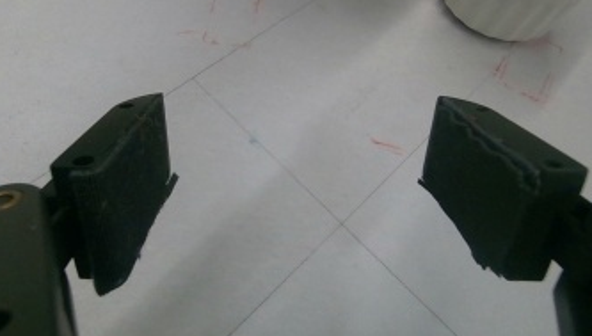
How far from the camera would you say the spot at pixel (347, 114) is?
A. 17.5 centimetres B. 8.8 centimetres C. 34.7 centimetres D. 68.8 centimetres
A. 17.5 centimetres
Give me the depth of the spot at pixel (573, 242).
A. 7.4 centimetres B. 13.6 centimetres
A. 7.4 centimetres
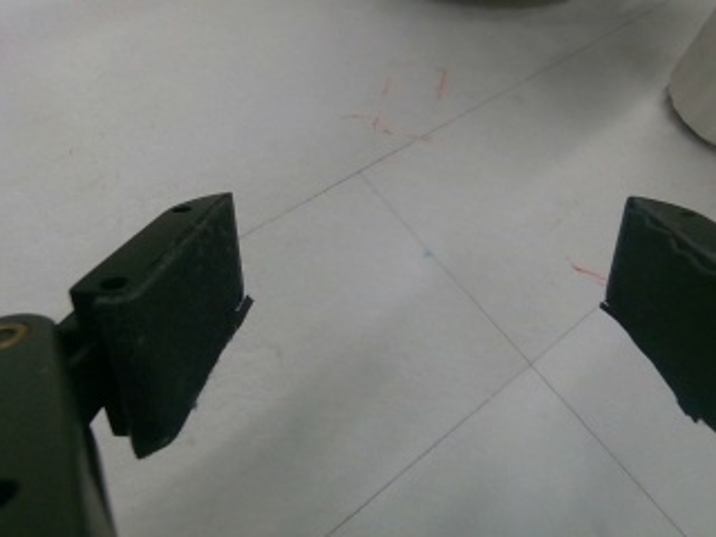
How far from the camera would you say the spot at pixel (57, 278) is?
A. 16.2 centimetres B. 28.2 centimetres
A. 16.2 centimetres
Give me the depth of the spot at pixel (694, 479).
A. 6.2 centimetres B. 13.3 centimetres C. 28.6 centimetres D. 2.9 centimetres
B. 13.3 centimetres
